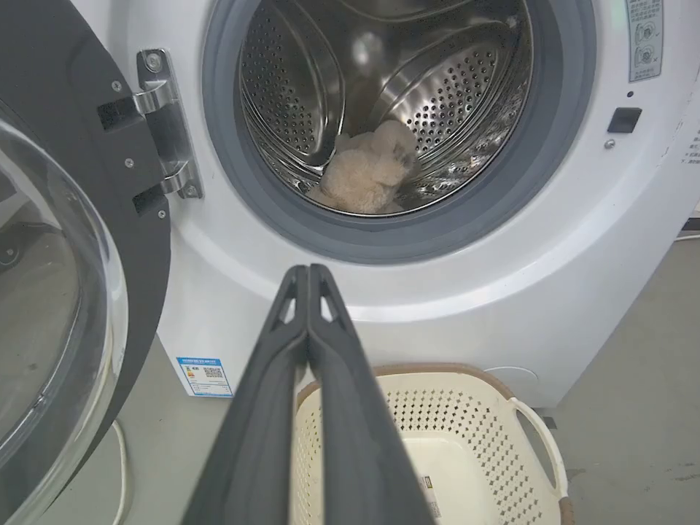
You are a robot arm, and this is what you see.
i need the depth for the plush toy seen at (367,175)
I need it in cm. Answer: 50.7 centimetres
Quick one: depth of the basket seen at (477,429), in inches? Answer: 21.2 inches
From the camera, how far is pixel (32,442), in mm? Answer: 234 millimetres
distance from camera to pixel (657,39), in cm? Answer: 27.9 centimetres
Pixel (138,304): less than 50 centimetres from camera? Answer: yes
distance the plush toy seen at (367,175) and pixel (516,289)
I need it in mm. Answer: 242 millimetres
